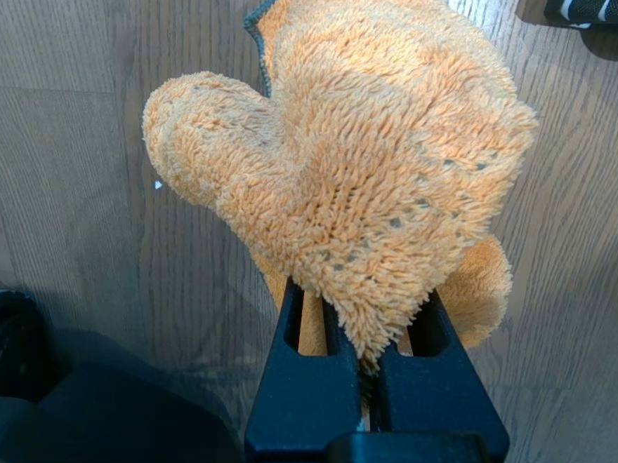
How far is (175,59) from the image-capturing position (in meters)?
0.39

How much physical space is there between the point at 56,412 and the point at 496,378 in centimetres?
46.4

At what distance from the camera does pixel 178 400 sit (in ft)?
1.60

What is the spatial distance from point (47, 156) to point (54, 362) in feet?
0.81

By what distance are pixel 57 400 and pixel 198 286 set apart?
163mm

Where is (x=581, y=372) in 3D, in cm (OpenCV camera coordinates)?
(32.3, 16.8, 52.7)

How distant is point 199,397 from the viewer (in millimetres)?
548

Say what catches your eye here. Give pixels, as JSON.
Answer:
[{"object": "orange fluffy cloth", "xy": [354, 152]}]

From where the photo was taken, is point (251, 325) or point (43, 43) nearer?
point (43, 43)

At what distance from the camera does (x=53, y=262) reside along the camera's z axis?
18.58 inches

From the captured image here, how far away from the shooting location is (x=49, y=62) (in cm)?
38.8

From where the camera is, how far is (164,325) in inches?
19.84

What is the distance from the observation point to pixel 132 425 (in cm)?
40.7

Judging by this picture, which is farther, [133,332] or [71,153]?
[133,332]

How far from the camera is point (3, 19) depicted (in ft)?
1.23

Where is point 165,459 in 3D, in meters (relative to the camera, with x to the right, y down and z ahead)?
(-0.133, 0.210, 0.411)

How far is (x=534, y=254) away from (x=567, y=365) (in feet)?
0.54

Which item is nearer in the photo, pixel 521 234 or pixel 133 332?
pixel 521 234
